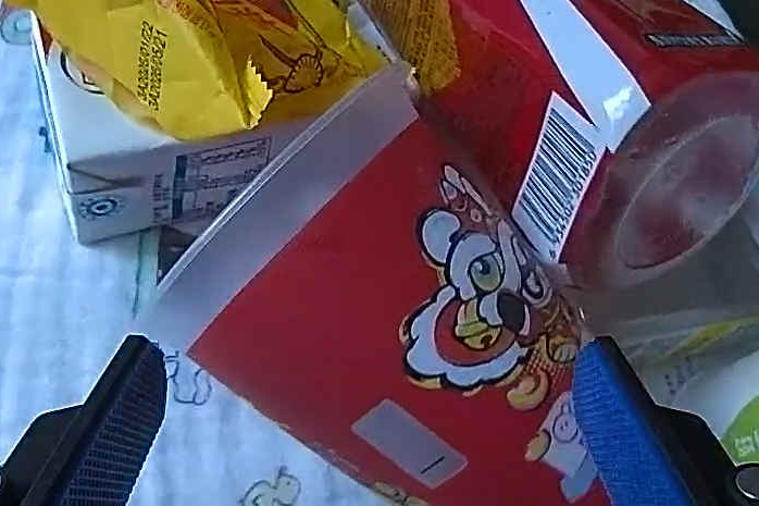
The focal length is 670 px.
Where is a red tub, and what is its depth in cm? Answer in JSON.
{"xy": [400, 341], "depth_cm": 12.2}
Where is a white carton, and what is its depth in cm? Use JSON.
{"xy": [128, 167], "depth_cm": 16.4}
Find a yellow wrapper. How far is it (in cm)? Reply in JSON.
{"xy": [172, 25], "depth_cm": 13.8}
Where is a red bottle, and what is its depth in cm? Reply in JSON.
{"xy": [542, 58], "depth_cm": 14.2}
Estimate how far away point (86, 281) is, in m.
0.178
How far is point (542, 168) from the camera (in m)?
0.147
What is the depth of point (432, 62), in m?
0.186
